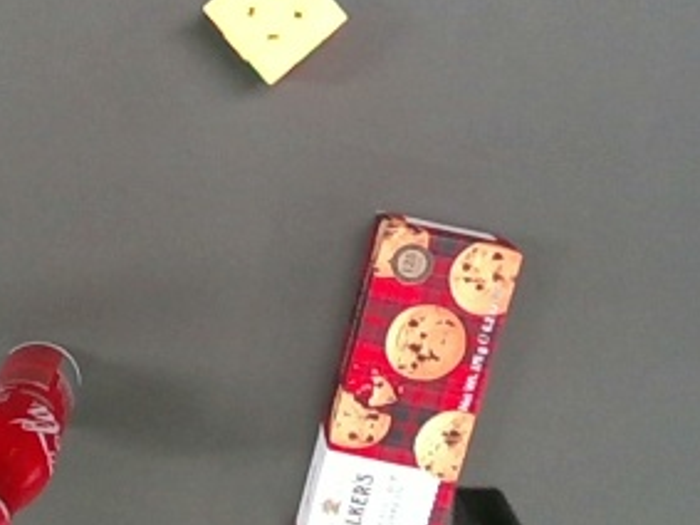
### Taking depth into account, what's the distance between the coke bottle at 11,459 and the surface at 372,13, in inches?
About 12.8 in.

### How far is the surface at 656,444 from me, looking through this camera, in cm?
About 67.3 cm.

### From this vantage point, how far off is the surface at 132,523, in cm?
About 64.0 cm.

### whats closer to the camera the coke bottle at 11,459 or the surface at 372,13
The coke bottle at 11,459.

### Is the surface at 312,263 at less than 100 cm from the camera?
Yes.

